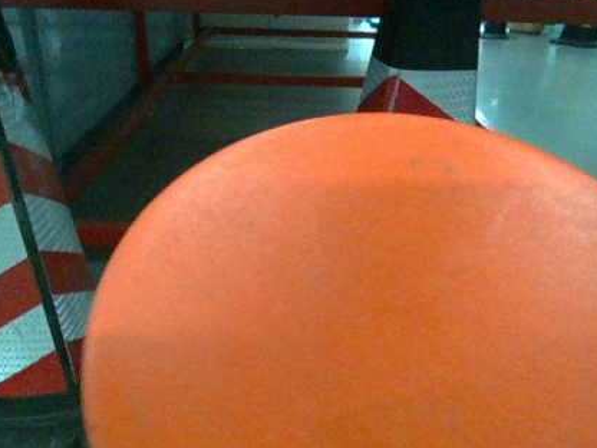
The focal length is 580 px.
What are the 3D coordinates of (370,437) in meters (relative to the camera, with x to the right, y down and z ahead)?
(0.008, 0.025, 0.065)

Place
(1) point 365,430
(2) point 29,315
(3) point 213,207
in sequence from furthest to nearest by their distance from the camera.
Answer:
1. (2) point 29,315
2. (3) point 213,207
3. (1) point 365,430

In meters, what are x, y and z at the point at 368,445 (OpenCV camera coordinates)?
(0.008, 0.026, 0.065)

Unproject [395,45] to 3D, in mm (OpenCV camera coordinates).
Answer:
(109, -202, 679)

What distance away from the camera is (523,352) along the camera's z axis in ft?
0.238

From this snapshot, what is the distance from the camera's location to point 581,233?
8.4 cm

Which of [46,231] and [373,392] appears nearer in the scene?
[373,392]

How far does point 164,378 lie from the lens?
7.1cm

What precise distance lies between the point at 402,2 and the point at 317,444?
674mm

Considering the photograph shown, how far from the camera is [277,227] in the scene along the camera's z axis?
8.5cm

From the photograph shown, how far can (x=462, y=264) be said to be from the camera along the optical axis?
80mm

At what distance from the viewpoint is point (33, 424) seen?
29.47 inches

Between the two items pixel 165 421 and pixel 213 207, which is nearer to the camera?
pixel 165 421

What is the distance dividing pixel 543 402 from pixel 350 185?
1.63 inches

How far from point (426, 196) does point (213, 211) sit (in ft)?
0.107

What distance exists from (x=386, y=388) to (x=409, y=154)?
0.139 feet

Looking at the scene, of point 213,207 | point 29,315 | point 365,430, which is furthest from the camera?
point 29,315

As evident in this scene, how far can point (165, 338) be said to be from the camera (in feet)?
0.243

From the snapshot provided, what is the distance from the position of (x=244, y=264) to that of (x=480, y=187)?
3.9 centimetres

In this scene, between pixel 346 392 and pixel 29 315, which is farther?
pixel 29 315

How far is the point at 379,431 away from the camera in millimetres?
66

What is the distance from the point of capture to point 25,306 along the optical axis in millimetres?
705

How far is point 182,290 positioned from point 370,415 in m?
0.030
